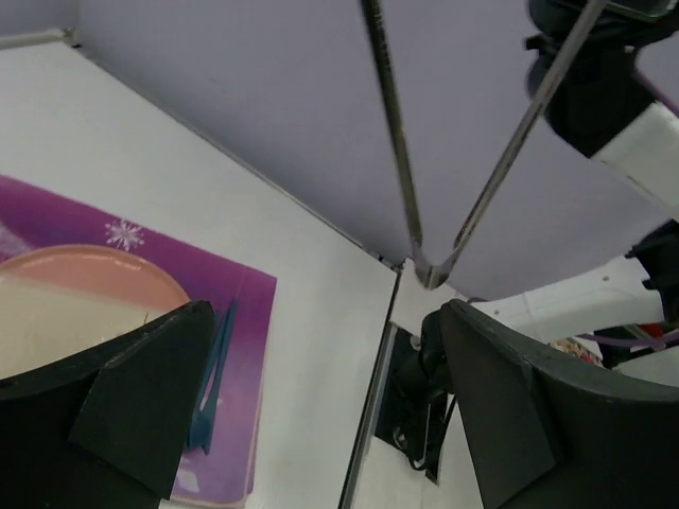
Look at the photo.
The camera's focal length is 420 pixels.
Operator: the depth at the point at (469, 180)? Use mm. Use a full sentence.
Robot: Relative to the camera, the point at (469, 180) sits at a depth of 699 millimeters.
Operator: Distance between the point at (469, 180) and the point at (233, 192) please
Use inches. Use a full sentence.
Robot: The distance of the point at (469, 180) from the point at (233, 192) is about 15.4 inches.
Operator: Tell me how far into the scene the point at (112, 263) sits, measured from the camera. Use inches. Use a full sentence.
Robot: The distance between the lens and the point at (112, 263) is 18.0 inches.
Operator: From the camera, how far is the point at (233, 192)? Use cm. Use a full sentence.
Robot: The z-distance from the camera to the point at (233, 192) is 67.1 centimeters.
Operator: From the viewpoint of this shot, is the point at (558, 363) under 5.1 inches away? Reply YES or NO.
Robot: YES
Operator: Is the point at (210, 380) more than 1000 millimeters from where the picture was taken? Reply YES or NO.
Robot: NO
